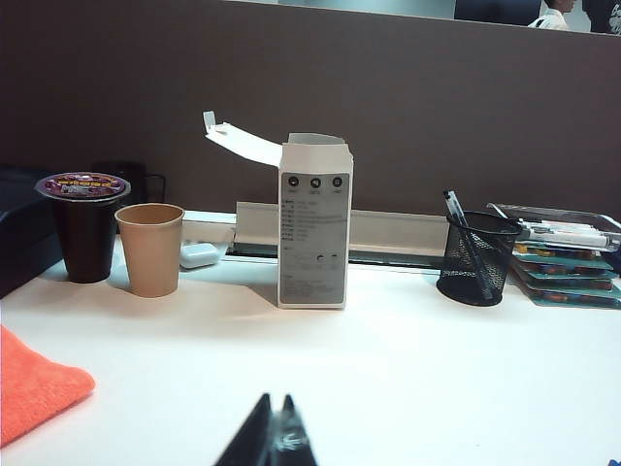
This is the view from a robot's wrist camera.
quick check: the orange cloth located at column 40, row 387 left or right of the tool tip
Reply in plain English. Compared with the jaws, the orange cloth is off to the left.
How far is the paper cup located at column 149, row 227 from where the fingertips are? Reply in plain English. The gap from the gripper tips to the paper cup located at column 149, row 227 is around 42.0 centimeters.
Along the line the hand is pointing, how far ahead of the fingertips does the orange cloth lie? Reply in plain English. To be level with the orange cloth, the gripper must still advance 17.4 centimeters.
